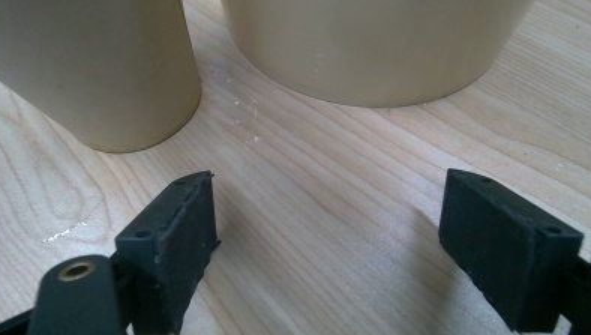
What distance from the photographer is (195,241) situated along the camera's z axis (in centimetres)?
7.7

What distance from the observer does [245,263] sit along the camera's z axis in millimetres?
100

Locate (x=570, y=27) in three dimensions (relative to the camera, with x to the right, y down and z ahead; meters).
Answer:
(0.131, -0.066, 0.152)

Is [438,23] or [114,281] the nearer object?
[114,281]

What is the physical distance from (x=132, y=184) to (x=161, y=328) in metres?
0.066

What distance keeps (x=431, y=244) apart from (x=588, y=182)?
0.208ft

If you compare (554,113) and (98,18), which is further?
(554,113)

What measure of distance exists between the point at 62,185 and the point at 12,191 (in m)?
0.016

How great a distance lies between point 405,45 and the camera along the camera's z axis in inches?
4.06

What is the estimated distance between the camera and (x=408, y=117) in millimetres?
127

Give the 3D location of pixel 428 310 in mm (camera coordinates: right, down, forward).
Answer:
(38, 41, 93)

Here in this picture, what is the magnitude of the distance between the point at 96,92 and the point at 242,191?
0.052m

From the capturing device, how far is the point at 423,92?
0.123 metres

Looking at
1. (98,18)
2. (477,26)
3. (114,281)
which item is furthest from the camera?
(477,26)

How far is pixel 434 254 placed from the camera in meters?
0.101

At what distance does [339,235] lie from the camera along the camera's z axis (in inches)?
4.11

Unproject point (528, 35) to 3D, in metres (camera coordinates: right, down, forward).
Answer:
(0.109, -0.062, 0.150)

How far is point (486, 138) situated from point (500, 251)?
69mm

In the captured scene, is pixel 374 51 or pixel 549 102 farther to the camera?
pixel 549 102

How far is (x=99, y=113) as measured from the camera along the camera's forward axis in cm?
10.0

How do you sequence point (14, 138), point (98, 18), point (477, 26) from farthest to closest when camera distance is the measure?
point (14, 138) > point (477, 26) > point (98, 18)

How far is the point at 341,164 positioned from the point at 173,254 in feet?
0.226

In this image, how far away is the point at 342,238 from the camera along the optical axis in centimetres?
10.4
